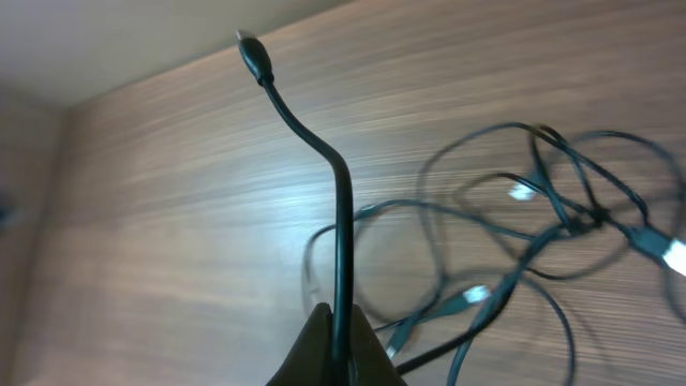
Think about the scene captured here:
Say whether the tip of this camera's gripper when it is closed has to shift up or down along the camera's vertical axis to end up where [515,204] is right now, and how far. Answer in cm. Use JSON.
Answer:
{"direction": "up", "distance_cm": 2.5}

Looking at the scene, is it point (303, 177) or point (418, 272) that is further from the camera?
point (303, 177)

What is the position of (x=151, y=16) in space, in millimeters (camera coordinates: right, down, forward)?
(-270, -253, 495)

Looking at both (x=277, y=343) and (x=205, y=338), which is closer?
(x=277, y=343)

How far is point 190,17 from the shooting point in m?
0.494

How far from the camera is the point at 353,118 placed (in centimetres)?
39.7

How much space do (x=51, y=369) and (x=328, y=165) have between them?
64.0cm

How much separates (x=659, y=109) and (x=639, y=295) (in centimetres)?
14.0

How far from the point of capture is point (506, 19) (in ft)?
1.088

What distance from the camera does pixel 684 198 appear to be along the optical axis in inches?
9.62

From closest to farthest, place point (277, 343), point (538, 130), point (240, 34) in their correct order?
point (538, 130)
point (277, 343)
point (240, 34)

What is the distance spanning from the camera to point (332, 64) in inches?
16.83

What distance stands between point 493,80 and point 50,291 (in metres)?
0.838

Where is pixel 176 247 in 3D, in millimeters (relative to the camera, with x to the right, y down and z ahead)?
(-238, 80, 506)

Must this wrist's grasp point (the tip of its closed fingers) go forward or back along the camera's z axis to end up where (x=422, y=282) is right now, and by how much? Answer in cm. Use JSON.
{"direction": "forward", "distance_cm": 22.8}

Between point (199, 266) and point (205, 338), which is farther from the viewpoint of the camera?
point (199, 266)

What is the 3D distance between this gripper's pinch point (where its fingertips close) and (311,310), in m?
0.297

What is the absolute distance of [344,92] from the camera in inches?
16.15

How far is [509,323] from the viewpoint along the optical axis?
0.282 m

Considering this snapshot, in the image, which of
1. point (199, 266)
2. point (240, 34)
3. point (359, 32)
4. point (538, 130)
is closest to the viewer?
point (538, 130)

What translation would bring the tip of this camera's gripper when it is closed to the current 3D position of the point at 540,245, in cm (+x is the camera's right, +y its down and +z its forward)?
(16.5, 0.8, 18.7)

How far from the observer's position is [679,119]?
10.01 inches

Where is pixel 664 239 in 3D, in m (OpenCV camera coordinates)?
(0.231, 0.034, 0.245)

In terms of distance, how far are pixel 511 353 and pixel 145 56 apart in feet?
2.196

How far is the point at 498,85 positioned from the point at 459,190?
10.5cm

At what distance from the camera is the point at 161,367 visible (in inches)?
18.64
